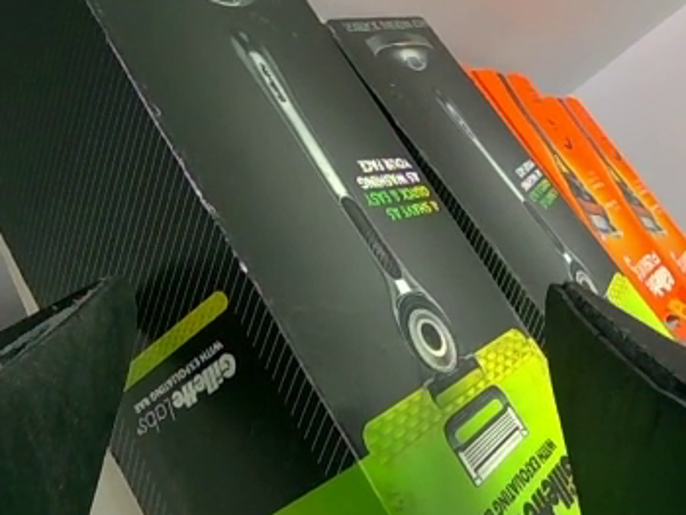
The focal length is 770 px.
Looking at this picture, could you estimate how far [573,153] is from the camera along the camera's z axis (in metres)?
0.499

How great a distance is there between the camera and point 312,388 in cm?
13.9

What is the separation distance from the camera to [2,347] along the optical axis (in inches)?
4.17

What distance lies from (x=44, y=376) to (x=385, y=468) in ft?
0.200

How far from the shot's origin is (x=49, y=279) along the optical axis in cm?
17.0

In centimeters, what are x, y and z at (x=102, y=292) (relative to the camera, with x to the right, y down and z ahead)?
(-4.1, 0.6, 13.5)

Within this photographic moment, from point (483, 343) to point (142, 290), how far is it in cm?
8.2

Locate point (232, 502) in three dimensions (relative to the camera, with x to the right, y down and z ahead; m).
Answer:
(-0.021, 0.047, 0.152)

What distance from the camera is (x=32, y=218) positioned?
0.170 m

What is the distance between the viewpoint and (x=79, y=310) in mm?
124

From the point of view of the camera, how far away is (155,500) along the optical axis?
0.532ft

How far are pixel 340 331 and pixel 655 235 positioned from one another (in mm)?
438

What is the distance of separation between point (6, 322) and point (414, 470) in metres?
0.432

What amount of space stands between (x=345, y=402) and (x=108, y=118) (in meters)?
0.073

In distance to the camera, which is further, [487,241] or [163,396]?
[487,241]

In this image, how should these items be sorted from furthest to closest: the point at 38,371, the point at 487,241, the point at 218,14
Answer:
the point at 487,241, the point at 218,14, the point at 38,371

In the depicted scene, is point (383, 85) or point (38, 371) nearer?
point (38, 371)

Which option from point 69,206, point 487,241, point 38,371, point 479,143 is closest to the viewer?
point 38,371

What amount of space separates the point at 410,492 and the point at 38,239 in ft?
0.315

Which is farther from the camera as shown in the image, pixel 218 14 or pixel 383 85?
pixel 383 85

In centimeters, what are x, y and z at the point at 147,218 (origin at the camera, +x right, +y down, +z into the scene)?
(-3.8, -0.8, 15.3)

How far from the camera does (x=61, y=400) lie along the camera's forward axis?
0.116m

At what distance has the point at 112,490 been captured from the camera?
6.87 inches
